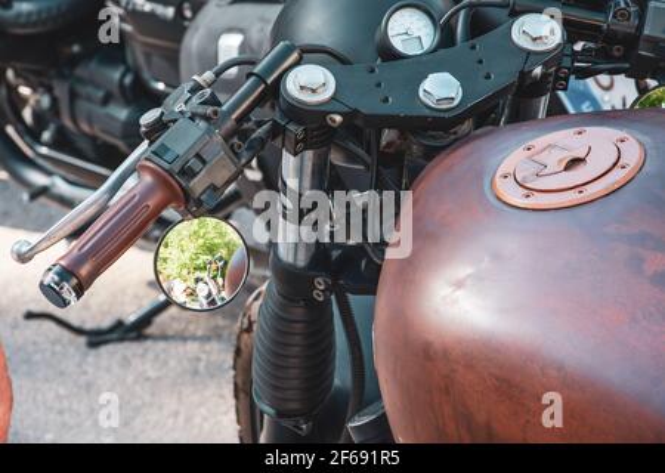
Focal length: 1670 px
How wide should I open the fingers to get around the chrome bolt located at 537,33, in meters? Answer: 0.044 m
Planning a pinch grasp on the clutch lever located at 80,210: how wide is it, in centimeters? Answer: 1.8 cm
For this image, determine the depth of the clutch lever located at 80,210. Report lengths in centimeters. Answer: 146.9 cm
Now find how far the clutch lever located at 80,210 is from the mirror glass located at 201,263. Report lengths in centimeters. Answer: 11.8 cm
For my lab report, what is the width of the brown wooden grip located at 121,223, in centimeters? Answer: 3.4 cm
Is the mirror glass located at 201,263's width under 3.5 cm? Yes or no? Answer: no
